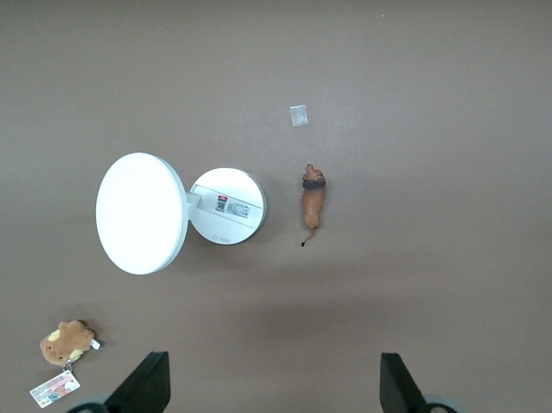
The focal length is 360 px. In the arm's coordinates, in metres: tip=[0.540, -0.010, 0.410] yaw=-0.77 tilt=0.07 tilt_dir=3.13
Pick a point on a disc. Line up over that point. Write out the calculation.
Disc: pixel (226, 206)
Where the gripper would land: (306, 227)
Error right in the image ~ -0.121 m
Error up in the image ~ 0.040 m
Image right, in the arm's axes = (cos(yaw), sin(yaw)) = (cos(-0.77), sin(-0.77)) = (0.718, -0.696)
Image up, in the arm's axes = (-sin(yaw), cos(yaw)) = (0.696, 0.718)
Move = error right * image right + error up * image up = -0.121 * (0.718, -0.696) + 0.040 * (0.696, 0.718) = (-0.059, 0.113) m
Target = tip + move = (0.540, -0.010) + (-0.059, 0.113) = (0.481, 0.103) m
Distance to move = sqrt((-0.059)**2 + 0.113**2) = 0.127 m
Lined up before moving (within 0.02 m)? 0.127 >= 0.02, so no
